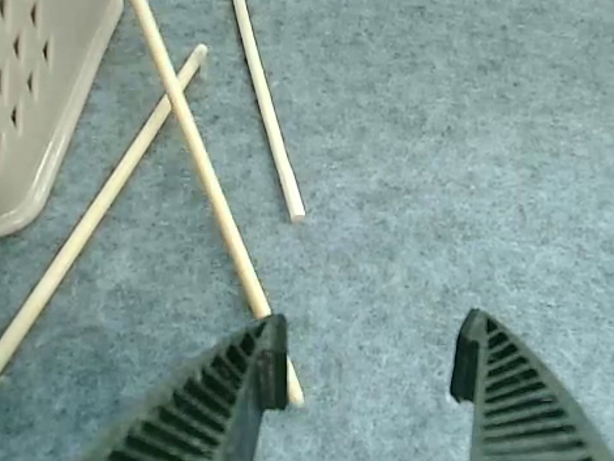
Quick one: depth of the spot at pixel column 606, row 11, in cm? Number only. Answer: 30.7
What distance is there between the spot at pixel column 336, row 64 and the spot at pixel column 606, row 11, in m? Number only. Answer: 0.156
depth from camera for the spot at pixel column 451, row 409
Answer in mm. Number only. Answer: 189
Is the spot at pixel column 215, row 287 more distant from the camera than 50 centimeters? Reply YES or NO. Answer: NO
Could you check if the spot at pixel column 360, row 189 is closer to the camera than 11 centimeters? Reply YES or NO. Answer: NO
